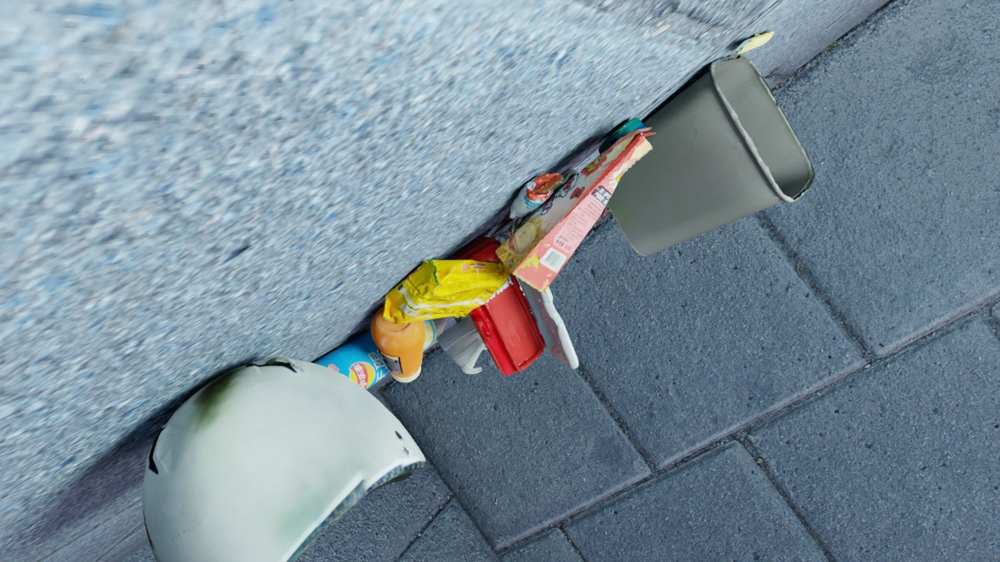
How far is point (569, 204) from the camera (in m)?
0.74
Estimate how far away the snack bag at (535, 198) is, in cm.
77.9
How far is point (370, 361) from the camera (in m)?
0.95
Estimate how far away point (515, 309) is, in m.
0.87
